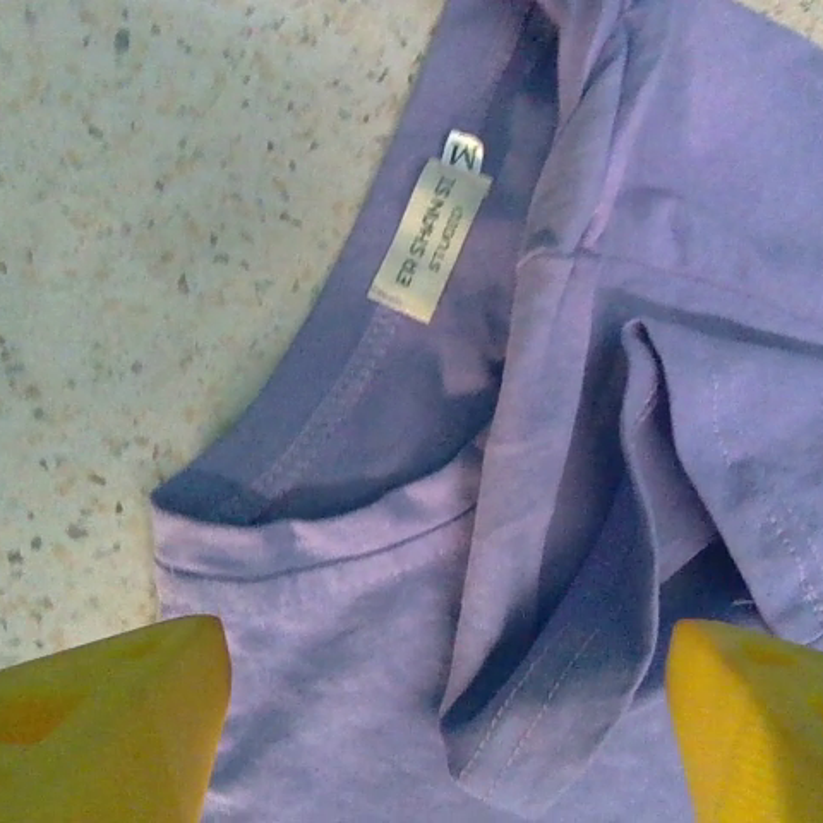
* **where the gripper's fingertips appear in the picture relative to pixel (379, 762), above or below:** above
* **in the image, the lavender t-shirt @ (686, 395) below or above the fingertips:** above
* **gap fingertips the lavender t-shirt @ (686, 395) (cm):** 10.3
